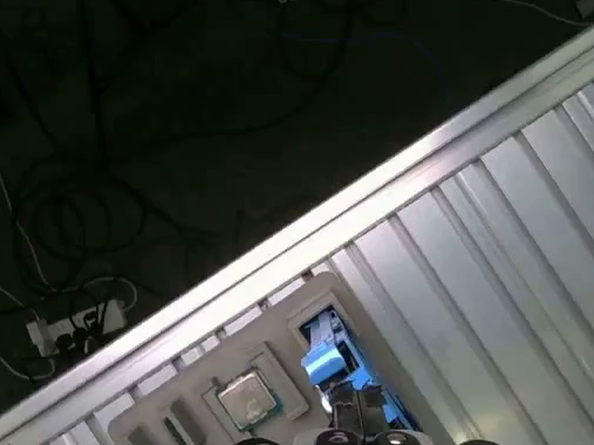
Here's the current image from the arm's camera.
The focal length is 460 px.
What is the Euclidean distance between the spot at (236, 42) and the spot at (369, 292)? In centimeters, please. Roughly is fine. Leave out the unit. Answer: 99
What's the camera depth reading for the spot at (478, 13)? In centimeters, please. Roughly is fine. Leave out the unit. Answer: 117
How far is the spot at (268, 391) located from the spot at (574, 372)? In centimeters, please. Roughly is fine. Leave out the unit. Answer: 24
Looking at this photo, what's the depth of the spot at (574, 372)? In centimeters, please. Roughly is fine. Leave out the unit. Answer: 34
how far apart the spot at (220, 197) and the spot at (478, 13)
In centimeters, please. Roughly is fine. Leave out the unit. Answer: 81
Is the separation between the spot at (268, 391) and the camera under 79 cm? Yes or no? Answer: yes
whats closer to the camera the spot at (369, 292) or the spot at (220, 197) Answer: spot at (369, 292)
